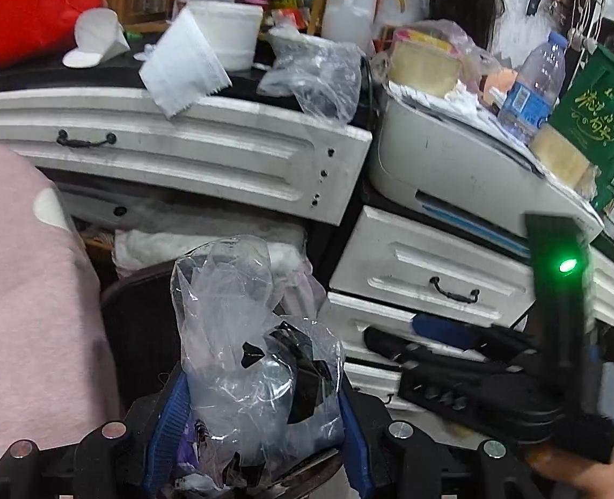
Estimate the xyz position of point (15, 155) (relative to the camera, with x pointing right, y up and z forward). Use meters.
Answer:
(-0.266, 0.100, 0.211)

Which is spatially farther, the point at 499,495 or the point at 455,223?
the point at 455,223

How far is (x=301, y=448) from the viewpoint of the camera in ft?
0.298

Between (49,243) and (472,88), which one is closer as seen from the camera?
(49,243)

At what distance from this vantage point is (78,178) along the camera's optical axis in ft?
1.974

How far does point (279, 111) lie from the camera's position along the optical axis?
376 millimetres

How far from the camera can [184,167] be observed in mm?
431

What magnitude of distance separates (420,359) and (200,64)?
1.233ft

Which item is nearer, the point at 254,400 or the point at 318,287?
the point at 254,400

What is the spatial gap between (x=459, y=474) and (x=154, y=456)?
7.7cm

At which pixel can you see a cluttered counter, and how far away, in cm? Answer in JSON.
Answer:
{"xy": [204, 58], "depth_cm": 33.3}

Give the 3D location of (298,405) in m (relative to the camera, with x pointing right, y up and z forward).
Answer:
(-0.002, -0.050, 0.098)

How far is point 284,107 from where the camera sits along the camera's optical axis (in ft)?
1.236

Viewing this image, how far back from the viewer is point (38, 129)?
37.2 centimetres

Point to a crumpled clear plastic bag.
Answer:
[253, 353]

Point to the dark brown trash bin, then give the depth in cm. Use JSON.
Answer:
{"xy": [146, 331], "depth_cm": 40.2}

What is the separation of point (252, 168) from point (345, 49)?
0.198 m

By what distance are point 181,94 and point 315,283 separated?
1.167 feet

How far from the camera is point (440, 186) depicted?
401 mm

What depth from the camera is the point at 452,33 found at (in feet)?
1.397
